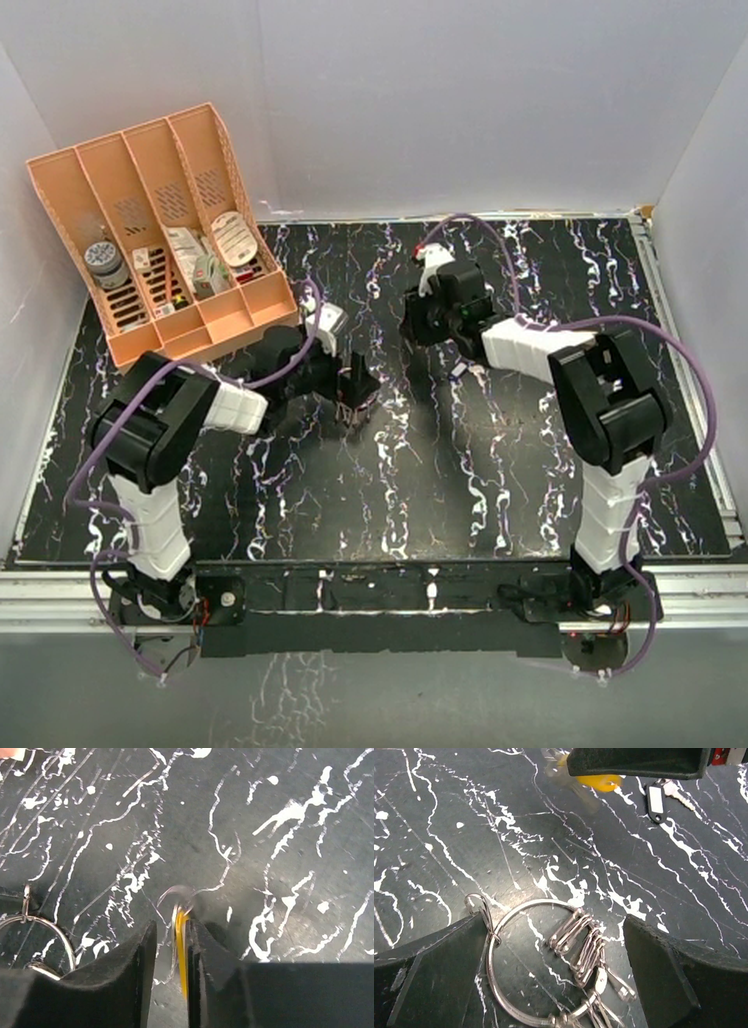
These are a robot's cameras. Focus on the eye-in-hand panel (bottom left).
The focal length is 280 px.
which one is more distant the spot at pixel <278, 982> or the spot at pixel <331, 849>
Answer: the spot at pixel <331, 849>
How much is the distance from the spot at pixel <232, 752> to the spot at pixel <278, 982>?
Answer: 19 centimeters
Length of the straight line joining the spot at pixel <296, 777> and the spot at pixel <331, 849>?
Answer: 5 centimeters
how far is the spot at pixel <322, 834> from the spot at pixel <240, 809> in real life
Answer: 6 centimeters
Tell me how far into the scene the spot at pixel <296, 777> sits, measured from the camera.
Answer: 18 centimeters
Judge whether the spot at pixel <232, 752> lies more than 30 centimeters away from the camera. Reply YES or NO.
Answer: NO
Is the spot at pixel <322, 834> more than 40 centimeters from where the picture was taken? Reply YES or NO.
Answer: NO
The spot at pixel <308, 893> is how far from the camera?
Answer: 18 centimeters
